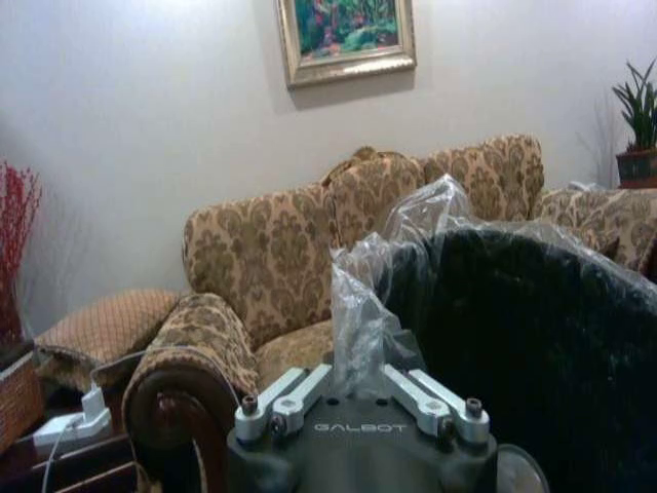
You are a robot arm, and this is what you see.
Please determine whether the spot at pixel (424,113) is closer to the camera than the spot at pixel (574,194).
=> no
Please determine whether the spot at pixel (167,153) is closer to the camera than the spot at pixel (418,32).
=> yes
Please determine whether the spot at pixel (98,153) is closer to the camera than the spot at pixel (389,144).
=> yes
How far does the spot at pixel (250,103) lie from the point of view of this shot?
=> approx. 1.8 meters
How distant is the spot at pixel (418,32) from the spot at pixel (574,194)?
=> approx. 1.1 meters
